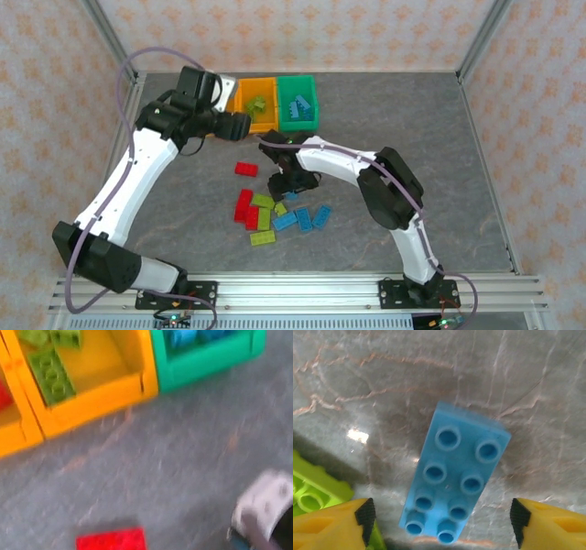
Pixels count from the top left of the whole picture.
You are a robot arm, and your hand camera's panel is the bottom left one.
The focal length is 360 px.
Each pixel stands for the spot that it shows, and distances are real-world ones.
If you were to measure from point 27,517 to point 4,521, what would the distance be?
0.076ft

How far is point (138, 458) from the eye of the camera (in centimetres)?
36.8

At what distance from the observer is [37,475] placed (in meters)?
0.349

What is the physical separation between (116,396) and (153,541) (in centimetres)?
14.5

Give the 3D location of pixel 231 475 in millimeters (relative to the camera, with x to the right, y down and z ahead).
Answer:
(86, 37, 375)

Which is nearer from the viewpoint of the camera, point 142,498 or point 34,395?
point 34,395

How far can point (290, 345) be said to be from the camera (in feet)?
1.404

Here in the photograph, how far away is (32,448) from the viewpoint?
0.356 m

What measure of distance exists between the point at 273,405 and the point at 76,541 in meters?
0.255

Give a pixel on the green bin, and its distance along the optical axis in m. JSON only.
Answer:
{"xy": [210, 364], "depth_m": 0.366}

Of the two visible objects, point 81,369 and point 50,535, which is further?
point 81,369

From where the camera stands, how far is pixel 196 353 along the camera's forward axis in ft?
1.166

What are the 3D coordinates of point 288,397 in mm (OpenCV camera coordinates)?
(154, -46, 408)

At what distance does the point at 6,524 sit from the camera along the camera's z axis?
1.090ft

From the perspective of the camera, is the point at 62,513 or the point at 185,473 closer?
the point at 62,513

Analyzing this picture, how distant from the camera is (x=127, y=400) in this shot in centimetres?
34.8

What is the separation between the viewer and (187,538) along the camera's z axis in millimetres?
351

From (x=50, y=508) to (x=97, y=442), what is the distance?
0.272 feet
